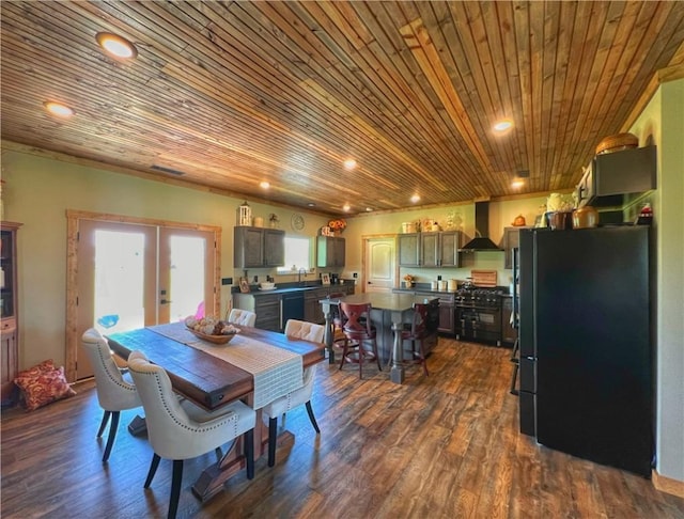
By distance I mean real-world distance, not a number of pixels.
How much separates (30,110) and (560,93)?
13.9 ft

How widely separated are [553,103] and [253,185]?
399 centimetres

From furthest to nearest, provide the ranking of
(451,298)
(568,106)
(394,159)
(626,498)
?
(451,298), (394,159), (568,106), (626,498)

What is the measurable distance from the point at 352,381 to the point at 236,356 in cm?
184

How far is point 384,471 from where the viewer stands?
206cm

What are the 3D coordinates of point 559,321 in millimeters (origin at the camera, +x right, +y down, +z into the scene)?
(1760, 506, 2293)

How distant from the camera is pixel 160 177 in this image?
420 cm

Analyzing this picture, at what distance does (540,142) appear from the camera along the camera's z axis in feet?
9.87

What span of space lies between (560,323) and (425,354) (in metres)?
2.40

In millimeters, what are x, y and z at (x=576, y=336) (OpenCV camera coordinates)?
(1845, 609, 2229)

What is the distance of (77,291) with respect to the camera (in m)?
3.47

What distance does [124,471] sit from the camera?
80.1 inches

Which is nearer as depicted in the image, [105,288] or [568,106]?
[568,106]

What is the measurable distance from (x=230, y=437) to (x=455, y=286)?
197 inches

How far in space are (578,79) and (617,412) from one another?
7.88 ft

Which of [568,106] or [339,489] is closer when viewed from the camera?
[339,489]

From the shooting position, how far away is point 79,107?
7.64 feet

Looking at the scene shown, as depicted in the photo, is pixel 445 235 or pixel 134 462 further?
pixel 445 235

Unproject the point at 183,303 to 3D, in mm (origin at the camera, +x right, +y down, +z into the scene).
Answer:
(-2543, 711, 4539)

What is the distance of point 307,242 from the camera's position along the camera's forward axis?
6965 mm

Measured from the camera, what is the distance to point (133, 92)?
83.2 inches

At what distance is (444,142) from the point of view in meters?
2.97

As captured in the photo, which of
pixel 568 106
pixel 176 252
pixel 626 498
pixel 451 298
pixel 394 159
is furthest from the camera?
pixel 451 298
